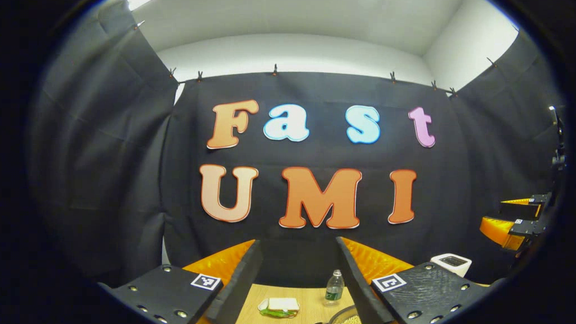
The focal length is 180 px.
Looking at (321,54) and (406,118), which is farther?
(321,54)

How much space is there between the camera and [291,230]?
2.500 ft

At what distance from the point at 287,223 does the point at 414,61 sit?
2.761 meters

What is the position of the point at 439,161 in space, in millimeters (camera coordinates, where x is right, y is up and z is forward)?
(901, -18, 768)

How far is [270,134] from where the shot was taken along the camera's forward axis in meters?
0.859

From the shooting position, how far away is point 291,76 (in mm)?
946

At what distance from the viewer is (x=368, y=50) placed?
5.444 feet

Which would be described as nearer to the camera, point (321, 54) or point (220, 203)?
point (220, 203)

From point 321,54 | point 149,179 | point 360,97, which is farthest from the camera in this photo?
point 321,54

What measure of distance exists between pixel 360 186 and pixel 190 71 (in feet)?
7.689

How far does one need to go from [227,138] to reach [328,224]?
2.237ft

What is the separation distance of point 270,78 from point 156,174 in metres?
0.891

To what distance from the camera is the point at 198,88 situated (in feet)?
3.098

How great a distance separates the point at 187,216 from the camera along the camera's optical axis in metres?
0.766

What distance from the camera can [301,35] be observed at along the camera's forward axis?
5.574 feet

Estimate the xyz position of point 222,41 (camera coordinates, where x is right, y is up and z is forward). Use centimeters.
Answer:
(-93.7, 184.0, 175.2)

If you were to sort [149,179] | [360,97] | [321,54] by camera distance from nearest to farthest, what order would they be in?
1. [149,179]
2. [360,97]
3. [321,54]

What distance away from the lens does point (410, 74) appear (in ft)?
5.314

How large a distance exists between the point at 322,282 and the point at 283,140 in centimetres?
87.8

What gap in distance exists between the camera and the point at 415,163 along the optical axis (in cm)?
78.8

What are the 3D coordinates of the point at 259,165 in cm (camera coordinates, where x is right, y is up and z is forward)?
(-13.3, -1.9, 82.4)

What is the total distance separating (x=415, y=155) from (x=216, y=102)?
118.5cm
